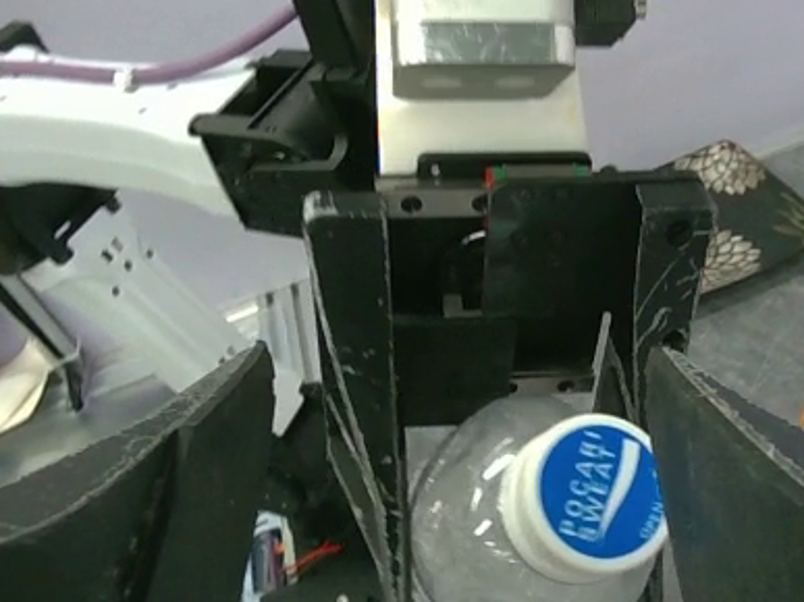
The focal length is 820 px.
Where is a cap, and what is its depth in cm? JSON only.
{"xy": [580, 497], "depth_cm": 15.2}
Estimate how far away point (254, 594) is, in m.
0.653
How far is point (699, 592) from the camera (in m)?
0.117
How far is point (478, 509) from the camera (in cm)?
19.2
